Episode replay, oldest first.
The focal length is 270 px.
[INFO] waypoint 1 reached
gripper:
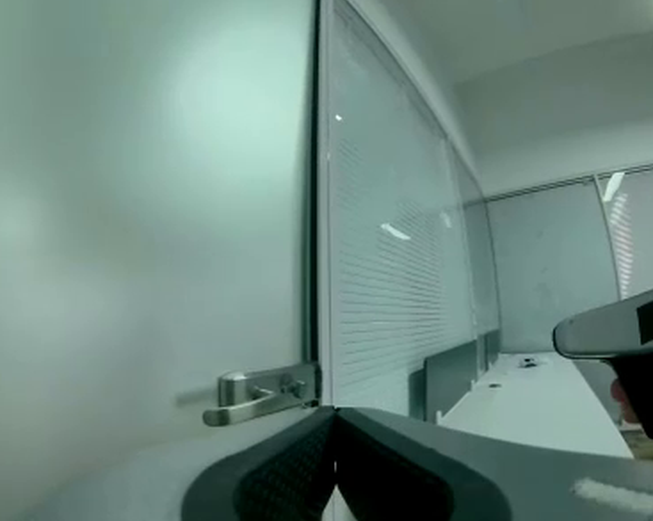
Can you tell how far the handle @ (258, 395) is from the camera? 35.2 centimetres, roughly.
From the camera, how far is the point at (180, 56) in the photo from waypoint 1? The depth is 35.0 centimetres.
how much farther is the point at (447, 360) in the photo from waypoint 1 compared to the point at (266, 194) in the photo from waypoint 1 Looks like 39.8 centimetres.
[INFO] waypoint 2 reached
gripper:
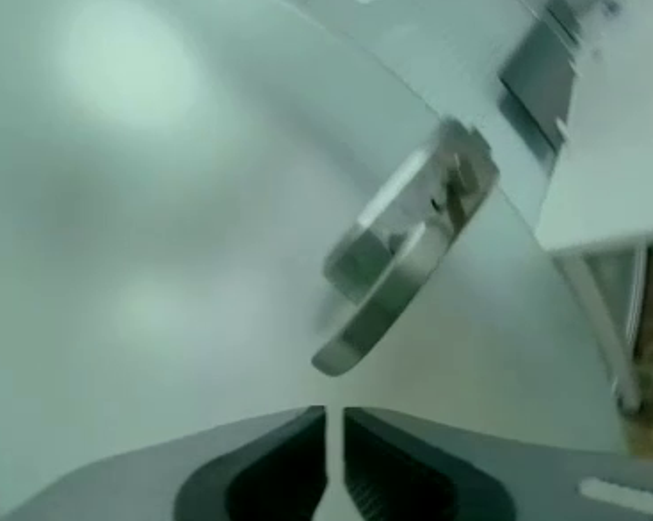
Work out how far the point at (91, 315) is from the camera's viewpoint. Roughly 25.0 centimetres.
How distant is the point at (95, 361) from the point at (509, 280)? Estimated: 62.8 centimetres.
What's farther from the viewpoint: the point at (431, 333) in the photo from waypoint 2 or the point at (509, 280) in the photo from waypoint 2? The point at (509, 280) in the photo from waypoint 2, I'd say.
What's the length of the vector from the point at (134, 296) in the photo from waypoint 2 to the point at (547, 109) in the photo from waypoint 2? Looks like 87.7 centimetres.
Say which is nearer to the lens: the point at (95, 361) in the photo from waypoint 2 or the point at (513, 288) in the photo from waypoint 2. The point at (95, 361) in the photo from waypoint 2.
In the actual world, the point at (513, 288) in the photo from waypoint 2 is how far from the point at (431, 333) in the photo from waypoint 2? I'd say 19.8 centimetres.
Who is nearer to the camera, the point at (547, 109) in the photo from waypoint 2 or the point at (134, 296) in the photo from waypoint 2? Looks like the point at (134, 296) in the photo from waypoint 2.
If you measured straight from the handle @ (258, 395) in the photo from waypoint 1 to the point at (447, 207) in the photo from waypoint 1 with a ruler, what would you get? Around 123.3 centimetres.
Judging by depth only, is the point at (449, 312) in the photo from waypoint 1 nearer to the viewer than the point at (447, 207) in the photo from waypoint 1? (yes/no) yes
